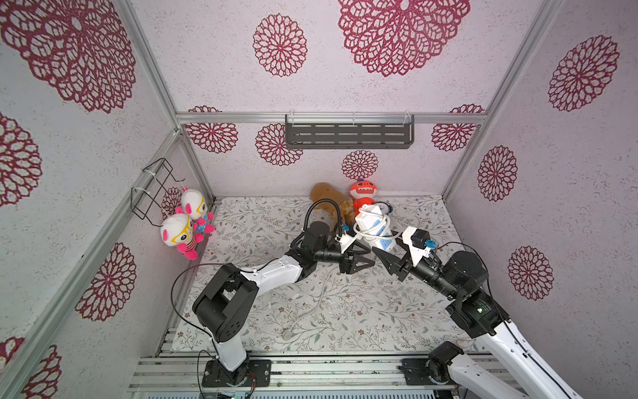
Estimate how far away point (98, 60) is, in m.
0.63
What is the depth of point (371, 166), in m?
1.16
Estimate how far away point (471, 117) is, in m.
0.95
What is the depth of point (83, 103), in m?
0.59
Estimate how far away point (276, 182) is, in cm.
121.4
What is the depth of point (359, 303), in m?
0.90
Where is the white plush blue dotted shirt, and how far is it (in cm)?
(194, 206), 94.4 cm
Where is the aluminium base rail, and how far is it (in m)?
(378, 375), 0.767 m
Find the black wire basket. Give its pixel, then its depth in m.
(158, 174), 0.820 m
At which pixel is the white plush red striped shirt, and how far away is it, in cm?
(177, 230), 86.4 cm
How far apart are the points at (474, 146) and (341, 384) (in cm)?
103.3
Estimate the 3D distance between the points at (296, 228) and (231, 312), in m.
0.68
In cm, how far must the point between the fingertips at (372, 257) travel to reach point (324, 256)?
15.3
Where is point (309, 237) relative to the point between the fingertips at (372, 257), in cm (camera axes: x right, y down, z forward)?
-19.1, -7.0, -9.6
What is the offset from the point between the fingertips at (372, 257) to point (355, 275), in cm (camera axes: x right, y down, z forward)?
-2.0, 10.1, 20.5
